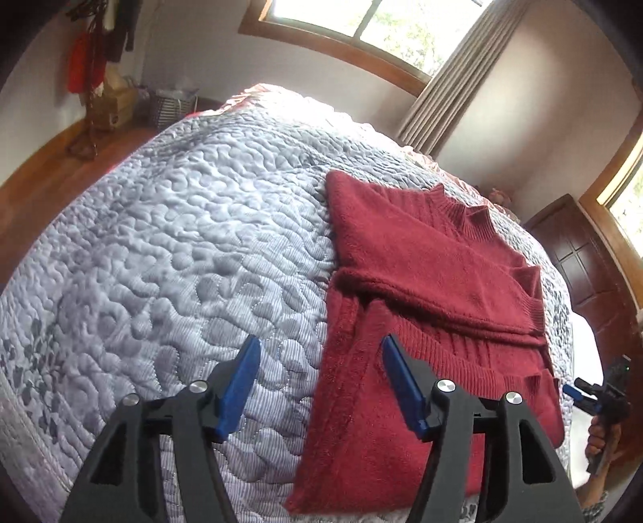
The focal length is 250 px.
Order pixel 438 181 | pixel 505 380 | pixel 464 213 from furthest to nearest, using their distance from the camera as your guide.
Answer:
pixel 438 181
pixel 464 213
pixel 505 380

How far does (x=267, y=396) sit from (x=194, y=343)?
0.056m

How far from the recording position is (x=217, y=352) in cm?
13.7

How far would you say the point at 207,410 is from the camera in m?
0.064

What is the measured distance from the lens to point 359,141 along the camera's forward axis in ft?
1.411

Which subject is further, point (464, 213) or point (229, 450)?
point (464, 213)

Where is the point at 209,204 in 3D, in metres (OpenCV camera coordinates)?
(-0.116, -0.071, 0.231)

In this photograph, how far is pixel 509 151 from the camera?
4.499 feet

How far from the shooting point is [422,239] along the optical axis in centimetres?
30.0

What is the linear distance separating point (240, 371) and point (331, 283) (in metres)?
0.145

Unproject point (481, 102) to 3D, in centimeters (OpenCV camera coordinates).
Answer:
(112.3, -119.6, 113.6)

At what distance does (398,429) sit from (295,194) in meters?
0.257

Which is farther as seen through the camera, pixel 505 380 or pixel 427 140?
pixel 427 140

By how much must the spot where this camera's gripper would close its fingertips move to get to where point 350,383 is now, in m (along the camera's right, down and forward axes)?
(0.021, 0.041, 0.028)

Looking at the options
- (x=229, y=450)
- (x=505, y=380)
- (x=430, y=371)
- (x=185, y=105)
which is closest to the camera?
(x=430, y=371)

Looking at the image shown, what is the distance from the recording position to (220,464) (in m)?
0.103

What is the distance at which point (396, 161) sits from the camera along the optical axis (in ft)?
1.442

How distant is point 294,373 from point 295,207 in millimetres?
169

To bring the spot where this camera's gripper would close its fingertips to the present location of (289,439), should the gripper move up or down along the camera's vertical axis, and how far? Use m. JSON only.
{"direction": "down", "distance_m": 0.070}

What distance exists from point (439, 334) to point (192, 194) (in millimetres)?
305

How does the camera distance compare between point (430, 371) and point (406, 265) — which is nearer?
point (430, 371)

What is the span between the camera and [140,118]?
135.0 centimetres

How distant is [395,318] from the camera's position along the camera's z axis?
220 millimetres

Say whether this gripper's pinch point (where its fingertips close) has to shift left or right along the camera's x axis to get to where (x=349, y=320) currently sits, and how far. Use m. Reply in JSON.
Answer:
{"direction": "right", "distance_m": 0.022}

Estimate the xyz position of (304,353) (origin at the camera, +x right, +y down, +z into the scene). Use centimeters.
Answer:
(-1.2, 5.6, 16.9)

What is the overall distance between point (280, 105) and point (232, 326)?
3.677 feet

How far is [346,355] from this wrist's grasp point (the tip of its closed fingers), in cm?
5.3
